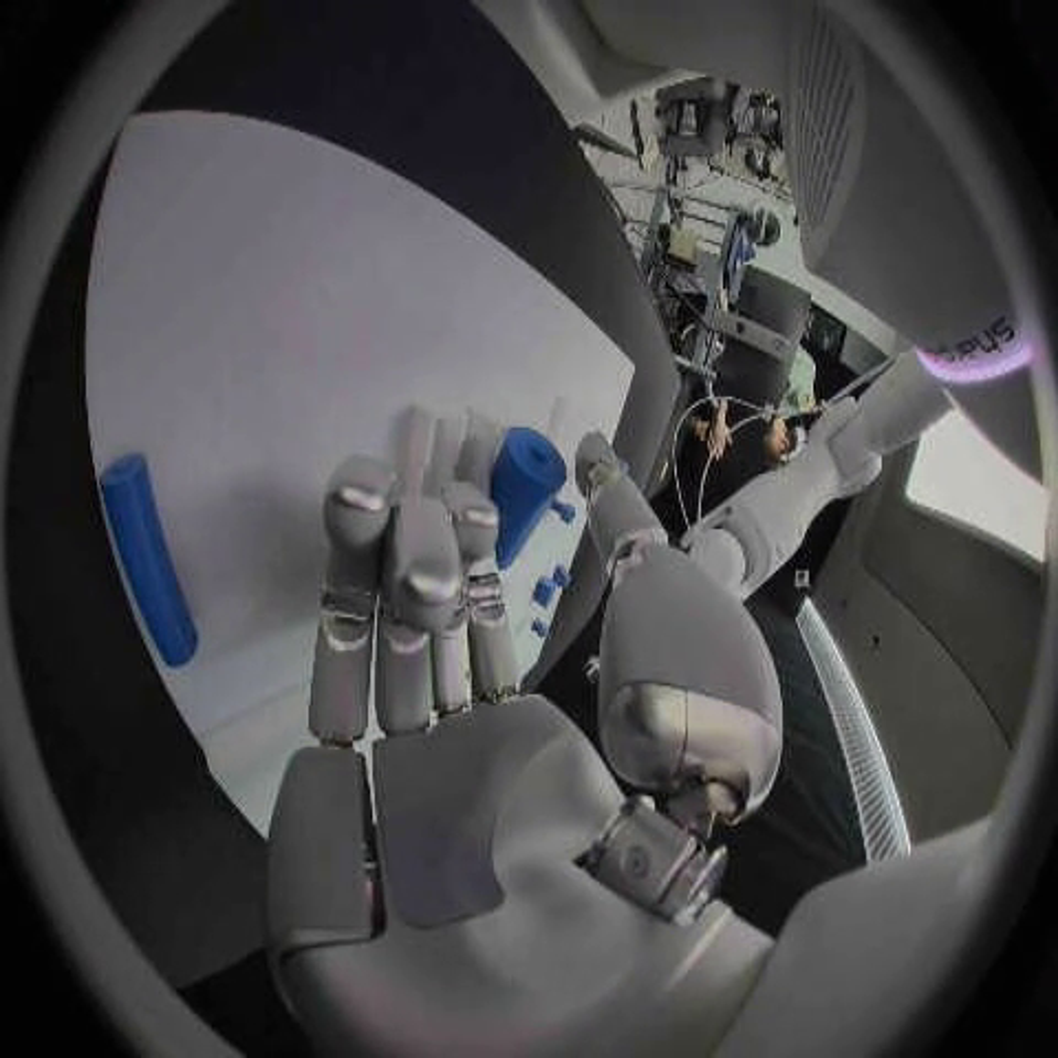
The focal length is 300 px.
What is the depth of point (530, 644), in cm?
38.9
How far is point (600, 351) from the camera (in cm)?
22.9
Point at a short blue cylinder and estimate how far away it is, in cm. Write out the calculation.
Position in the image: (527, 472)
Opposite edges: (492, 486), (543, 512)
Apparent span = √((543 - 492)² + (512 - 486)²) = 57 px
Actual span ≈ 2.8 cm
Depth = focal length × actual span / apparent span = 300 × 2.8 / 57 = 14.7 cm
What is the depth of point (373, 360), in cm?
9.3
